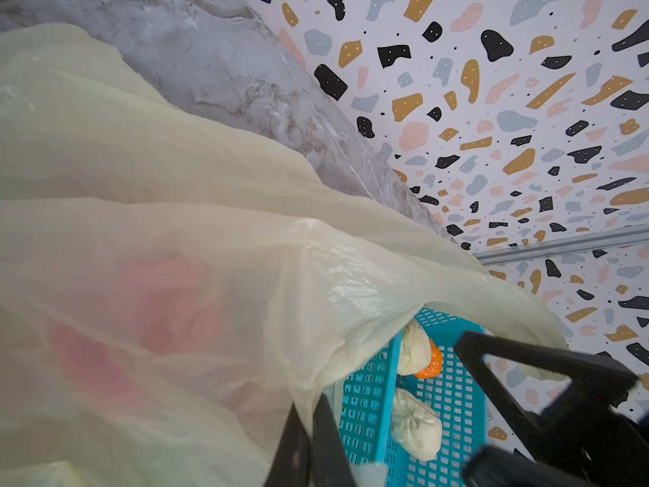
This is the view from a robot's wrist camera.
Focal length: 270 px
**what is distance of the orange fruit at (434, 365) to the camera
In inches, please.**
Roughly 16.4 inches from the viewpoint.

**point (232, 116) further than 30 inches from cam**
No.

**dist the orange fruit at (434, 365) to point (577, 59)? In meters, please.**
That's roughly 0.429 meters.

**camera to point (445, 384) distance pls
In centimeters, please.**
Close to 43.0 centimeters.

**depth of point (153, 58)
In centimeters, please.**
The camera is 24.3 centimeters from point (153, 58).

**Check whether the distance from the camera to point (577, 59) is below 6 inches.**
No.

